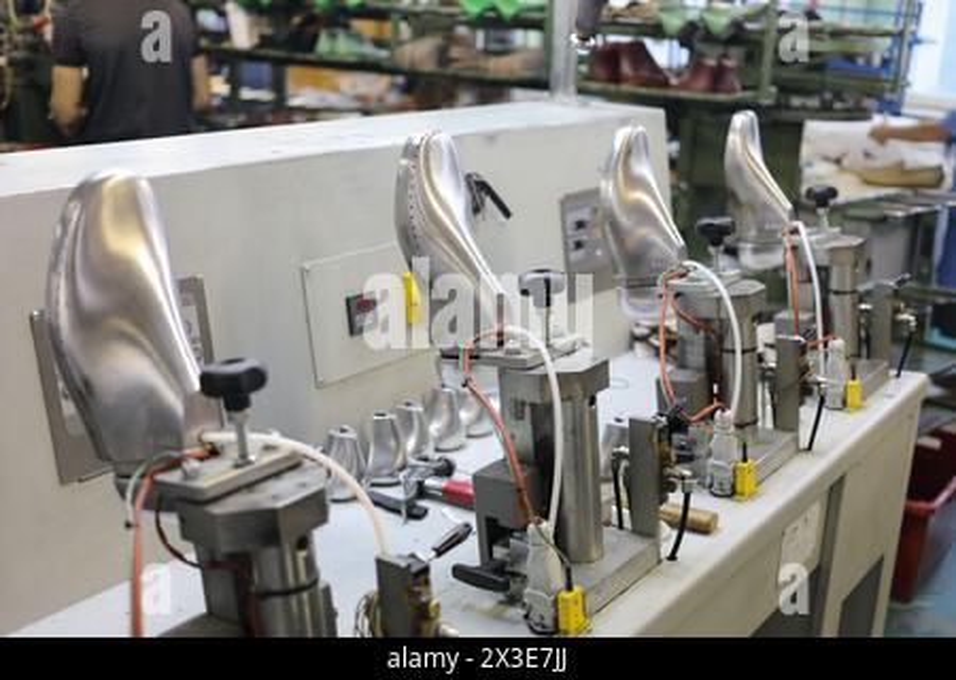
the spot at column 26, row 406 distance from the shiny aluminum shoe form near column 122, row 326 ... 0.30 metres
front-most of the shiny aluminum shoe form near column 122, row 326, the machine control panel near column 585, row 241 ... The shiny aluminum shoe form
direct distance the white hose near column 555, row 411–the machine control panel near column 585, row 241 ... 0.77 metres
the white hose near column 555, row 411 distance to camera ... 1.46 metres
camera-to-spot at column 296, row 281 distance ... 1.78 metres
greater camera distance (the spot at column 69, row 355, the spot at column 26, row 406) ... The spot at column 26, row 406
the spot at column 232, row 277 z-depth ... 1.71 metres
